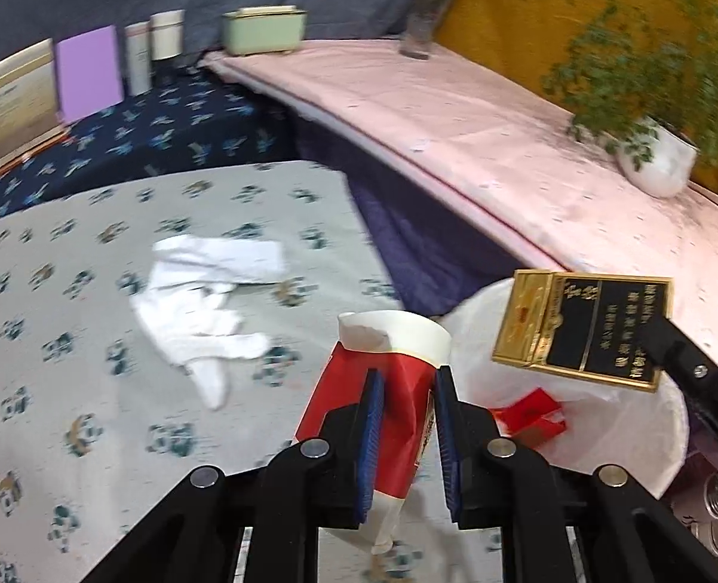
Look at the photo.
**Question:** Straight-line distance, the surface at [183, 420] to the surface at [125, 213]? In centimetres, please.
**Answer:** 26.9 centimetres.

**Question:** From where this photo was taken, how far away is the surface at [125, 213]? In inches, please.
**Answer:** 14.2 inches.

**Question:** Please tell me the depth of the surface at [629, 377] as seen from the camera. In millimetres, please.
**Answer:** 125 millimetres.

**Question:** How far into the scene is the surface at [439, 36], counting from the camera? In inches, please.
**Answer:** 38.4 inches.

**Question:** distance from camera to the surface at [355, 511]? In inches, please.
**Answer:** 2.5 inches.

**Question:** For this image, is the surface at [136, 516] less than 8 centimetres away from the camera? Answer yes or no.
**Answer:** No.

